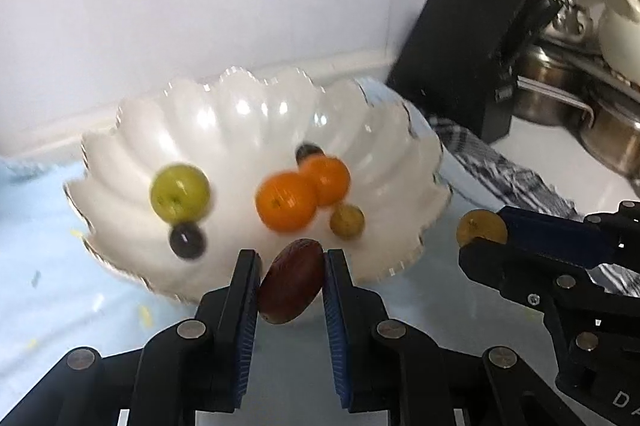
Query: What distance separates the green fruit seen at 179,193 from the camera?
Result: Maybe 26.2cm.
Query: Can you tell me which is farther away, the white scalloped bowl or the light blue towel?
Result: My answer is the white scalloped bowl.
Query: Estimate depth: the dark red oblong fruit seen at 293,282.
Result: 11.2cm from the camera.
Query: The dark red oblong fruit seen at 293,282 — how wide is it in reality?
Result: About 1.8cm across.
